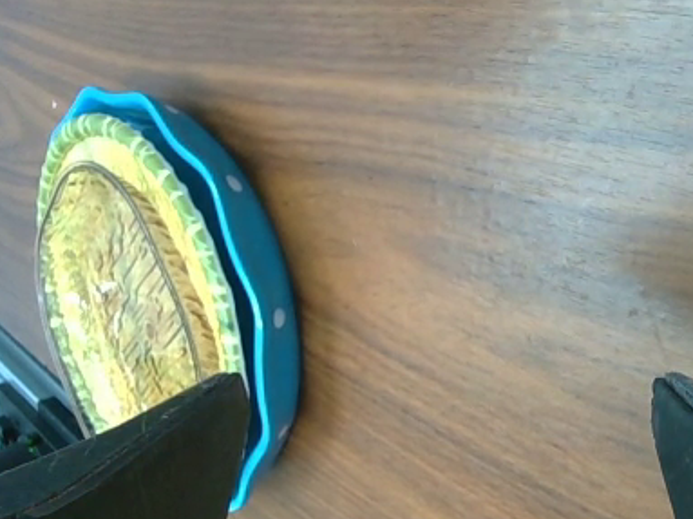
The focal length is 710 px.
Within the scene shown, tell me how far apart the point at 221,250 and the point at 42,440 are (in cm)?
35.0

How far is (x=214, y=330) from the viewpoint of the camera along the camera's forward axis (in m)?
0.275

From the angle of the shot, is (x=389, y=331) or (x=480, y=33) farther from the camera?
(x=389, y=331)

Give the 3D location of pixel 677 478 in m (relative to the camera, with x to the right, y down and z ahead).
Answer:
(0.062, 0.041, 0.124)

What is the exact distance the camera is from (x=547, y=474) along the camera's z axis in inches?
8.09

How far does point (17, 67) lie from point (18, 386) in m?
0.259

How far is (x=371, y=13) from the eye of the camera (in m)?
0.224

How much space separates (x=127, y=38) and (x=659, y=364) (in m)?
0.278

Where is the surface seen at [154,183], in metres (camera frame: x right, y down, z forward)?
(-0.071, -0.028, 0.282)

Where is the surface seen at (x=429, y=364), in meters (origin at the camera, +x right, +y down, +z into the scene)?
(0.028, 0.035, 0.235)

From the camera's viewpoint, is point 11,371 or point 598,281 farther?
point 11,371

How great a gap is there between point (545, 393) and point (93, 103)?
23.4 cm

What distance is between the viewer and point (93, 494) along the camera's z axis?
90mm

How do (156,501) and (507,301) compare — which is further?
(507,301)

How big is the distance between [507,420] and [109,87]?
0.261 metres

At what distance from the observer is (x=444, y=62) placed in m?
0.206

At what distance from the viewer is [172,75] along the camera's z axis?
1.056 feet

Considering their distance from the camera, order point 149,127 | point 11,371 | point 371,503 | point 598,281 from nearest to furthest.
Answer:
point 598,281 < point 371,503 < point 149,127 < point 11,371

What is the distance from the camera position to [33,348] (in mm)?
552

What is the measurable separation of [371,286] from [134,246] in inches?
5.22

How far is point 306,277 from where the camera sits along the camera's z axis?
0.277 meters

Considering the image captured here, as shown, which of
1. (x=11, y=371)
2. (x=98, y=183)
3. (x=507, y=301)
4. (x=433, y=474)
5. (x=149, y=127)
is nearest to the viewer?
(x=507, y=301)

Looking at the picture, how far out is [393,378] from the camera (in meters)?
0.251
